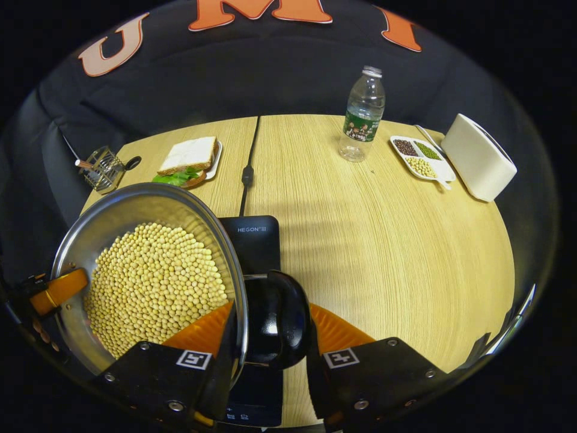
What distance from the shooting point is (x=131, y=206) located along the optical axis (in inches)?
6.57

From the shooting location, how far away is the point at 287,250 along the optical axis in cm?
24.9

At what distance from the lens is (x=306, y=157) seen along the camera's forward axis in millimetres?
350

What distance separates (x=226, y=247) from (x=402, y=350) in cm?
12.2

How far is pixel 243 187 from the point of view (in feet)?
0.985

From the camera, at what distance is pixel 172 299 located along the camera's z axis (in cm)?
14.6

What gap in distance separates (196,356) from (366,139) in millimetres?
360

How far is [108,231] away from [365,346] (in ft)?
0.909

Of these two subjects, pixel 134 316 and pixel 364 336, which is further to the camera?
pixel 134 316

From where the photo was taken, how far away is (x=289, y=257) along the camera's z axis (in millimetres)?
243

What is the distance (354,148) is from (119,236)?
1.254 ft

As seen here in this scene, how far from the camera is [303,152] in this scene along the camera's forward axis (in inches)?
14.14

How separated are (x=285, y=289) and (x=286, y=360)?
5.2 cm

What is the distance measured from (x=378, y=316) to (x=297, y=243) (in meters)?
0.151

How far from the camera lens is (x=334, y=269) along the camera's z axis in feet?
0.767

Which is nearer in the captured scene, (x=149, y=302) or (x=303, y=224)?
(x=149, y=302)

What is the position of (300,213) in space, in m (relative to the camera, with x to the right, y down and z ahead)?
(0.017, -0.006, 0.281)

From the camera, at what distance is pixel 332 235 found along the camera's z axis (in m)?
0.261

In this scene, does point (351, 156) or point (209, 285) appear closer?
point (209, 285)

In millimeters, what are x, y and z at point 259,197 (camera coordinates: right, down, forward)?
(-43, -33, 295)

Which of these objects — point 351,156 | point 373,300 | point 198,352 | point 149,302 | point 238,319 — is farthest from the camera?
point 351,156

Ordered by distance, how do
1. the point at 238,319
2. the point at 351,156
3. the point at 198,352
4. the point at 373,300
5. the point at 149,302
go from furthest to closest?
the point at 351,156 → the point at 373,300 → the point at 149,302 → the point at 238,319 → the point at 198,352

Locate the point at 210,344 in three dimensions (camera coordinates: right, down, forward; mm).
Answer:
(-36, 70, 71)
